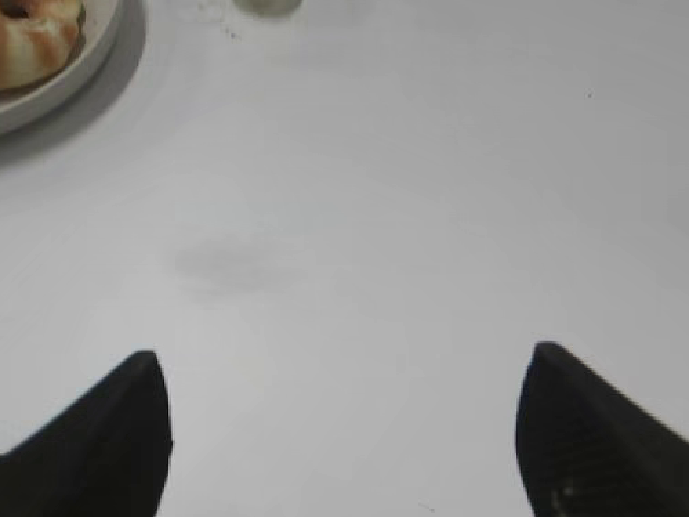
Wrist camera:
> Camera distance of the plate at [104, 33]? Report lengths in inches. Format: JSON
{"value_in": 15.5}
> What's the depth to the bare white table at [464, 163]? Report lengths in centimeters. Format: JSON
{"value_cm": 39.6}
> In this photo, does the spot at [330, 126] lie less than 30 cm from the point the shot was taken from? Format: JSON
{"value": false}
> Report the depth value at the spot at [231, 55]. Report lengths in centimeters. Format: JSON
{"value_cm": 42.6}
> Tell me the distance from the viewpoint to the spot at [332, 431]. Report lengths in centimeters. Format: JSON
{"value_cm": 32.6}
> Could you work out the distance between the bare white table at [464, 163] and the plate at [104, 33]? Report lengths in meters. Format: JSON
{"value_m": 0.221}
